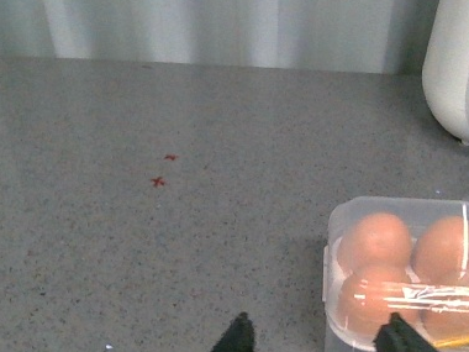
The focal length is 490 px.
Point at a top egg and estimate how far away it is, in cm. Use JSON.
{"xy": [380, 238], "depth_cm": 27.7}
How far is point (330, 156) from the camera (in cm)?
47.7
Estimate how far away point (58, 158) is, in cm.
45.8
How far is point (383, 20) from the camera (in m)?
0.66
